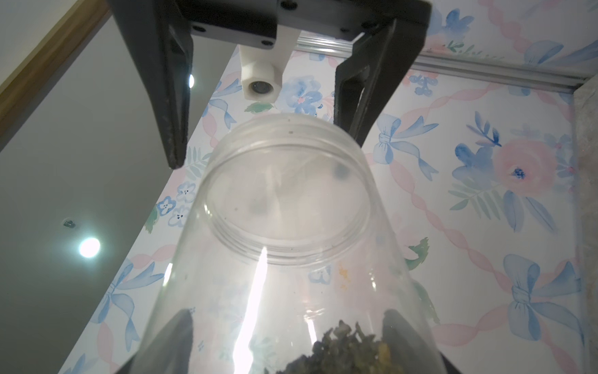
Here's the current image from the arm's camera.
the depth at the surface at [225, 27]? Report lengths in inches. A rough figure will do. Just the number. 5
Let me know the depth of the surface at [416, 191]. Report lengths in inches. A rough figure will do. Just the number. 21
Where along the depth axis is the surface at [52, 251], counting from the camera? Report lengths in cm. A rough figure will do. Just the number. 127
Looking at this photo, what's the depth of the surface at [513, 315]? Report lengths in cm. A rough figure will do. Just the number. 43
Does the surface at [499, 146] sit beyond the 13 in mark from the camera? Yes
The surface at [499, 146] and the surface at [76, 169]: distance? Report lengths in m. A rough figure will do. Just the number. 1.93
